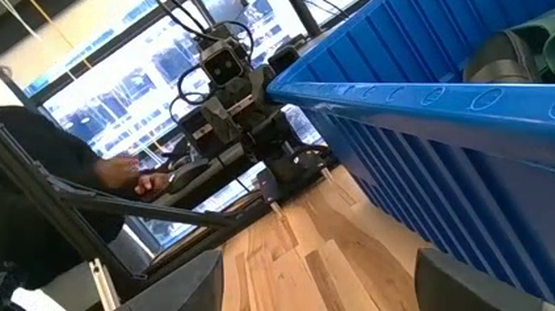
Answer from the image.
lateral correction for the bin at [518, 141]: 5.7 cm right.
gripper-frame vertical shift to the bin at [518, 141]: 2.8 cm up.
forward distance from the jaw tips along the gripper's pointing direction to the bin at [518, 141]: 2.3 cm.
